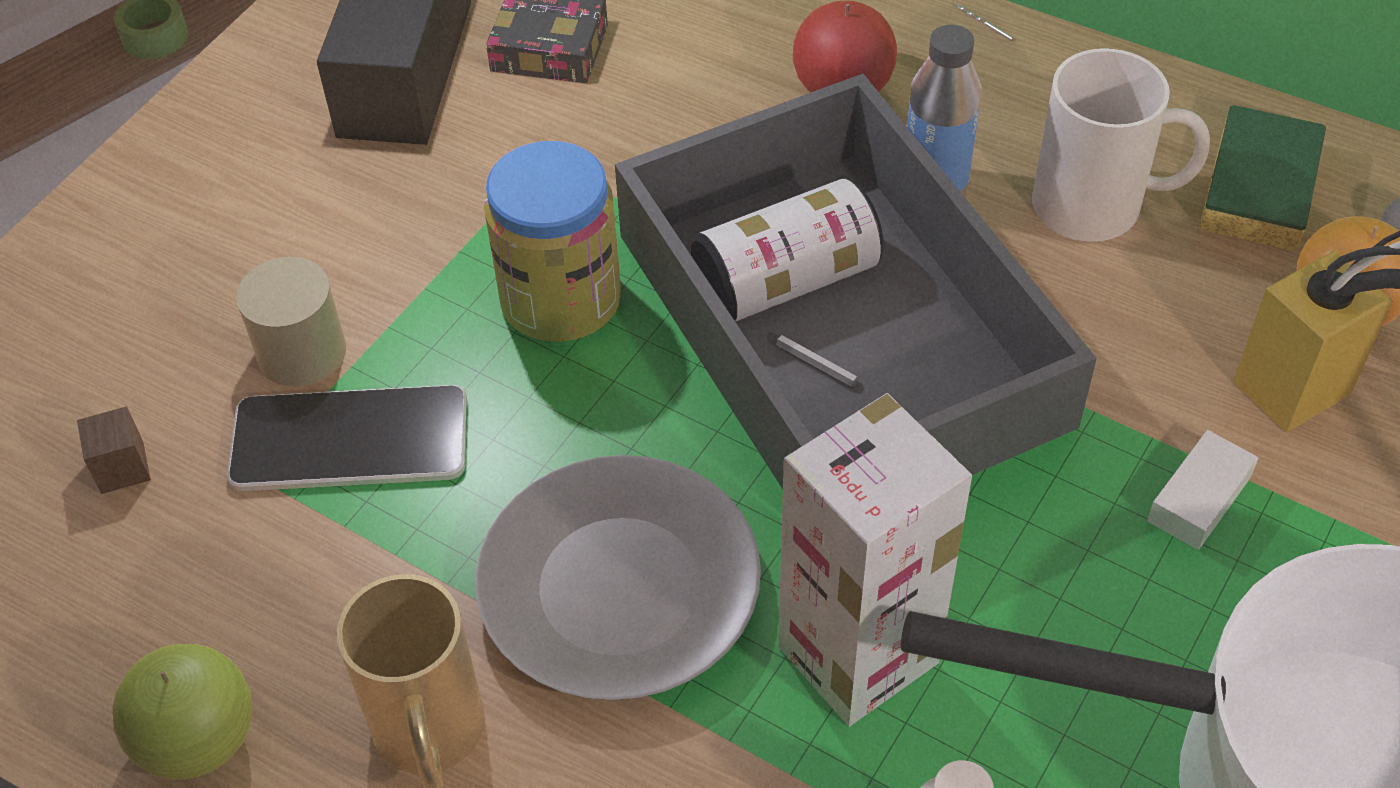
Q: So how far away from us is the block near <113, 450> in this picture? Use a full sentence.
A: The estimated depth of the block near <113, 450> from the camera is 114.0 cm.
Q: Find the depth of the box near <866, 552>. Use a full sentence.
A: The box near <866, 552> has a depth from the camera of 89.9 cm.
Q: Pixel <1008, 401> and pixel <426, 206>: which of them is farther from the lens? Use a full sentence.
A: As for pixel <1008, 401> and pixel <426, 206>, the farther away is pixel <426, 206>.
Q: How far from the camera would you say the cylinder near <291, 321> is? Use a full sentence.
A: The camera sees the cylinder near <291, 321> at a depth of 117.1 cm.
